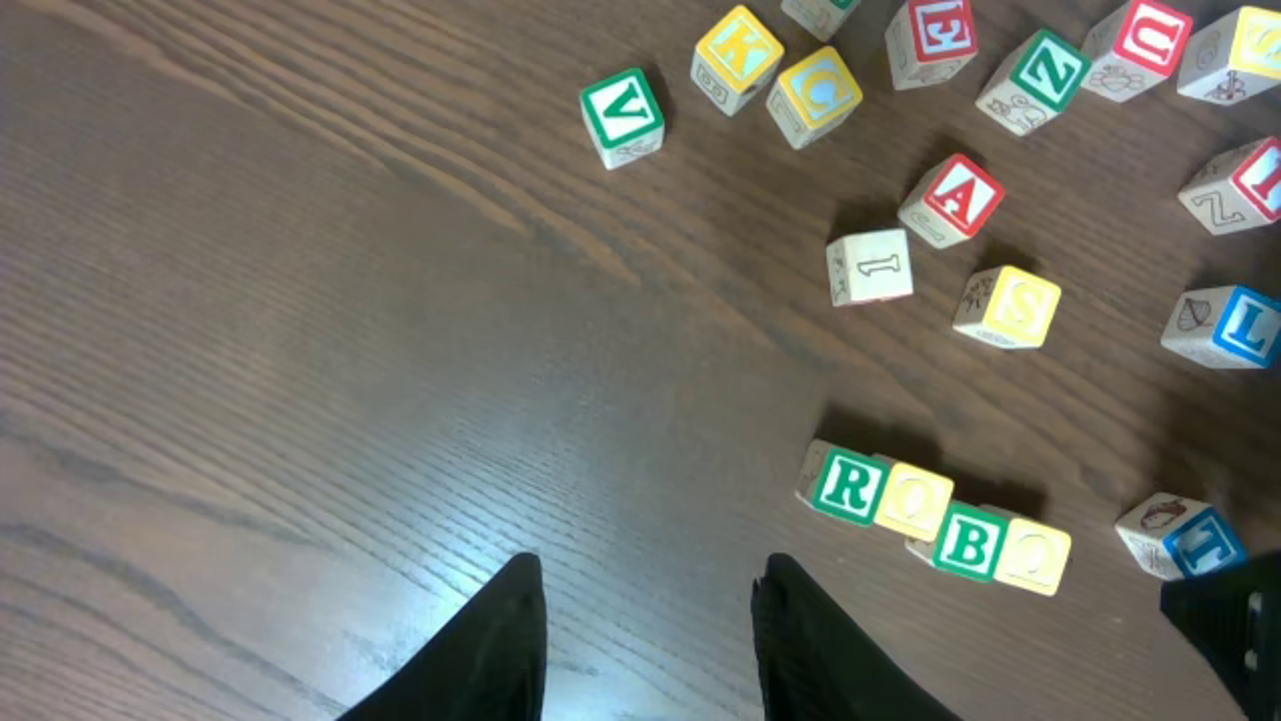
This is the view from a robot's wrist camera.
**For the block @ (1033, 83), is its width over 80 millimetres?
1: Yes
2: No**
2: No

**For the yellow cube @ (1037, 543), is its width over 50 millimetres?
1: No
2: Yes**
1: No

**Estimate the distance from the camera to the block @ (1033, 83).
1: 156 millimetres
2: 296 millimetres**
2: 296 millimetres

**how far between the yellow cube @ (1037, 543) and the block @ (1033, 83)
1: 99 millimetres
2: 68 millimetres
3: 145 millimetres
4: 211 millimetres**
4: 211 millimetres

